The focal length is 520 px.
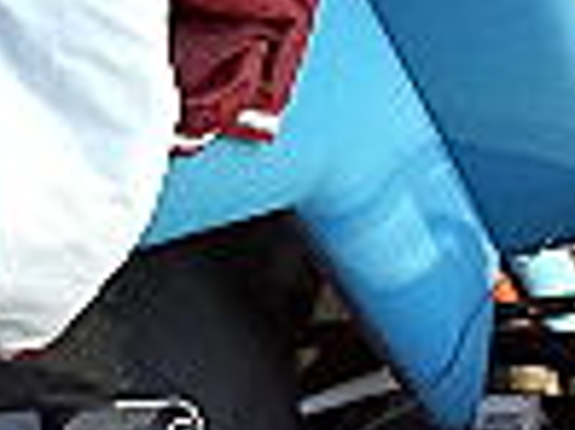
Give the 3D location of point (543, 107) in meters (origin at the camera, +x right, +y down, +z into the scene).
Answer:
(0.495, -0.210, 1.098)

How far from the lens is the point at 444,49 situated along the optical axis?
108.2cm

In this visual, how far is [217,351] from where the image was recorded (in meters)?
1.19

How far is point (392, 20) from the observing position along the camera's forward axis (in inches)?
42.39

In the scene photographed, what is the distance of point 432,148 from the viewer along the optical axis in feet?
3.73

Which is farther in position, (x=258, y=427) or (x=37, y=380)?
(x=258, y=427)

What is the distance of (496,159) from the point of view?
1173 mm

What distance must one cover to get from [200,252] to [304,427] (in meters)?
0.53

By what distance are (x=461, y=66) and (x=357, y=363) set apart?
0.75m

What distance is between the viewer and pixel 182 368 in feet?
3.59

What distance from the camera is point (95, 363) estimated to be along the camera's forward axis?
0.94m

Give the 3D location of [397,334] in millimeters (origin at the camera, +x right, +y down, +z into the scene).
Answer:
(199, 220, 987)

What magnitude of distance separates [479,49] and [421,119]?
0.16m

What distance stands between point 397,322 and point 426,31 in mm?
567

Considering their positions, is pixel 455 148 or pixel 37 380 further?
pixel 455 148

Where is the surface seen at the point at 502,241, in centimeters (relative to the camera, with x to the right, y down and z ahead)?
(48.6, 6.1, 126.4)

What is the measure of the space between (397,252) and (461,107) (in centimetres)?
39.6

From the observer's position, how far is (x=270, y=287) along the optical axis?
139.9cm

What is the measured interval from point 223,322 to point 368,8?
75.1 cm

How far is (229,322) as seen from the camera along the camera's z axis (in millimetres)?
1245
